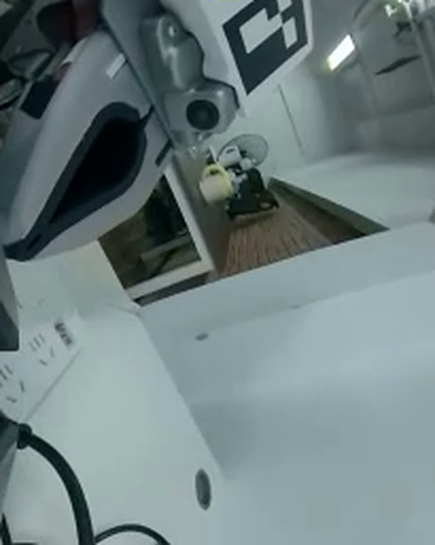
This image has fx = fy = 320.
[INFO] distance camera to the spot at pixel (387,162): 3.02 m
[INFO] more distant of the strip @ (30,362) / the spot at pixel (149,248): the spot at pixel (149,248)
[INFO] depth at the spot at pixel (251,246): 2.40 m
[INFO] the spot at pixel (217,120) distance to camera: 0.18 m
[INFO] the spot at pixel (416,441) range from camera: 0.48 m
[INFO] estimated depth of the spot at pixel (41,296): 0.24 m
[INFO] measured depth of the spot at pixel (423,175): 2.10 m
